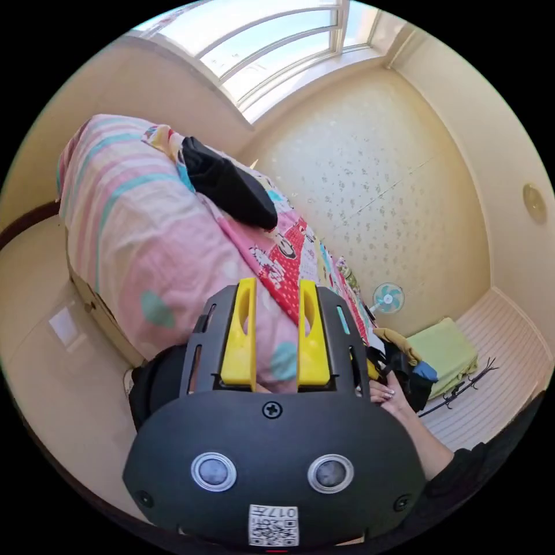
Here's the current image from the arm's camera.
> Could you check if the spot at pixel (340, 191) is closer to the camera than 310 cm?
Yes
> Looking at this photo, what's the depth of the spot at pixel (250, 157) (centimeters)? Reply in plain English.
The range from the camera to the spot at pixel (250, 157) is 160.9 cm.
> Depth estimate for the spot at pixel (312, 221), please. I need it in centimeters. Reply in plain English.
From the lens, the spot at pixel (312, 221) is about 181.9 cm away.
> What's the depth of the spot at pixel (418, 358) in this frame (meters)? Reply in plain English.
The camera sees the spot at pixel (418, 358) at a depth of 0.748 m.
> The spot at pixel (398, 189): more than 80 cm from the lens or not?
Yes
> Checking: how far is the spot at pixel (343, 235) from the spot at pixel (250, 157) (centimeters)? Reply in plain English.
From the spot at pixel (343, 235) to the spot at pixel (250, 157) it is 147.1 cm.
